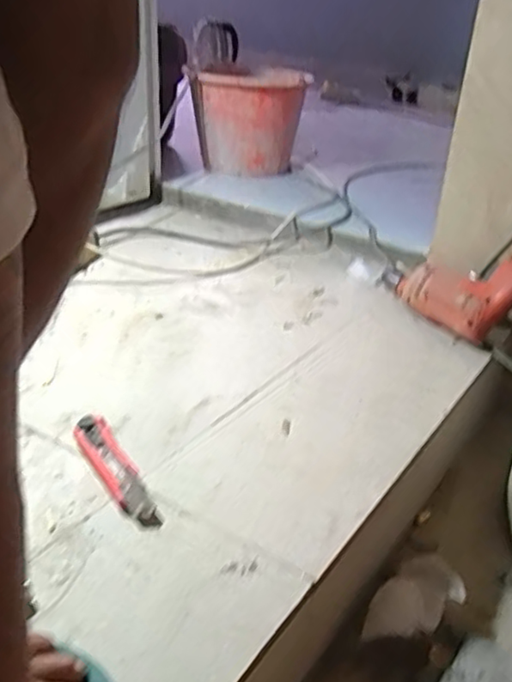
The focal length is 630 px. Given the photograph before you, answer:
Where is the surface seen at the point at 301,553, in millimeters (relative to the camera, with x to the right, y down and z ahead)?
(38, 178, 514)

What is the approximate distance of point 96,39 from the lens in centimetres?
26.0

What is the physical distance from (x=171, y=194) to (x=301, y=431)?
2.653 ft

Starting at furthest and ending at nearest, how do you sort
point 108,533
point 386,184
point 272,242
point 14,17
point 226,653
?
point 386,184, point 272,242, point 108,533, point 226,653, point 14,17

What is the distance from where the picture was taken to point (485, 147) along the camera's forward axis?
2.794 feet

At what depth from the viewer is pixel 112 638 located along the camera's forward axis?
449 millimetres

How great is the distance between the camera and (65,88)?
0.266 meters

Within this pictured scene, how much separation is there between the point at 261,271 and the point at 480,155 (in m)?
0.383

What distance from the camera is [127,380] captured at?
74.7 centimetres

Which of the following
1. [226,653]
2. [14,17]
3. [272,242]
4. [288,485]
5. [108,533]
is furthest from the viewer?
[272,242]

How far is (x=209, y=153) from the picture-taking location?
4.864 feet

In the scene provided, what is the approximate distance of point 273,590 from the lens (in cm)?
48.5

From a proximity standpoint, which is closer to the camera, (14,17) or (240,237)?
(14,17)

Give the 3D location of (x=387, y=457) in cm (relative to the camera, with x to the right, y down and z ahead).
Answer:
(13.4, 11.8, 62.5)

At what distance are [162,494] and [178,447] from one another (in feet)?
0.241

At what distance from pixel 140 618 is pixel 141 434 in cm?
22.8

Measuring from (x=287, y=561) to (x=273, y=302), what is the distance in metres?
0.518

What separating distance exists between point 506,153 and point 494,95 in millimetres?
74

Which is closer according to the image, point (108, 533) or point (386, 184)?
point (108, 533)

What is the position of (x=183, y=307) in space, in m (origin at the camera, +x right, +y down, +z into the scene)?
(-0.103, -0.047, 0.914)

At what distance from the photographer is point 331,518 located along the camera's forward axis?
54.8 cm

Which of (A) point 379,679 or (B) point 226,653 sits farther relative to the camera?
(A) point 379,679

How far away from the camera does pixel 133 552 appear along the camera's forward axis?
1.683ft
